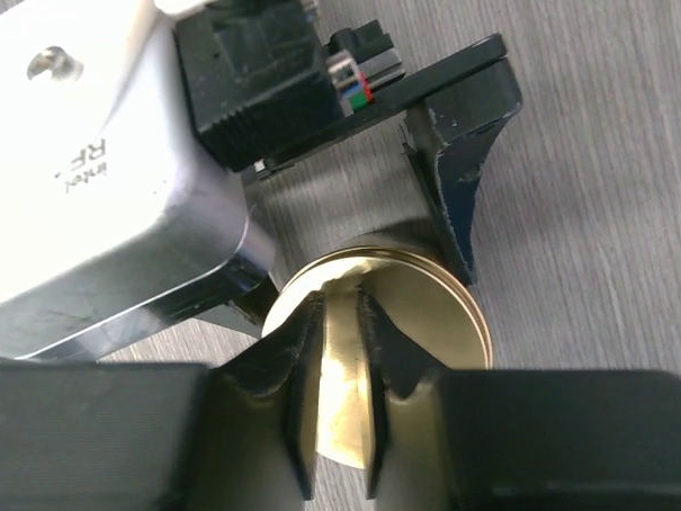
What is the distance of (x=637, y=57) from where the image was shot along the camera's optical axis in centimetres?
17.7

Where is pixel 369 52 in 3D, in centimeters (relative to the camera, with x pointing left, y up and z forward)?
(-0.7, 4.7, 10.0)

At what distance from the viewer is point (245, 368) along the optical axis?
83mm

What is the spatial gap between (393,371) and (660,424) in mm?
52

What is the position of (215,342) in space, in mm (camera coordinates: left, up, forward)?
(69, -48, 244)

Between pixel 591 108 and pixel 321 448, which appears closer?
pixel 321 448

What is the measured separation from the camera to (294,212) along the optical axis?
0.722 feet

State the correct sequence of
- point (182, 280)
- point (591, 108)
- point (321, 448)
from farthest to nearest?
1. point (591, 108)
2. point (321, 448)
3. point (182, 280)

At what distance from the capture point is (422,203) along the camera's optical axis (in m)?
0.206

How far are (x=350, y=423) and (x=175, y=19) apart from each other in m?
0.140

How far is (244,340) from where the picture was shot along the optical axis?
0.240m

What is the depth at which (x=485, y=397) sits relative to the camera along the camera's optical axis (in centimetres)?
3.3

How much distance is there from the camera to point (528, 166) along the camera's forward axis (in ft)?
0.634

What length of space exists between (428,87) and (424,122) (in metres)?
0.011

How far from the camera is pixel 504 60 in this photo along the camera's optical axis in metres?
0.093

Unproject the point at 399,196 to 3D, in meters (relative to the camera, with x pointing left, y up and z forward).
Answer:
(-0.028, 0.028, 0.208)

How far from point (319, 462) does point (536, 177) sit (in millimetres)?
186

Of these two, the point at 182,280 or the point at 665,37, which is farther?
the point at 665,37

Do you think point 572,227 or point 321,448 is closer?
point 321,448

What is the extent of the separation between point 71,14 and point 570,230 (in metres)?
0.196

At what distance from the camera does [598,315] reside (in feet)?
0.651

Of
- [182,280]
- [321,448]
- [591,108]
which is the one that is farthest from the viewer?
[591,108]
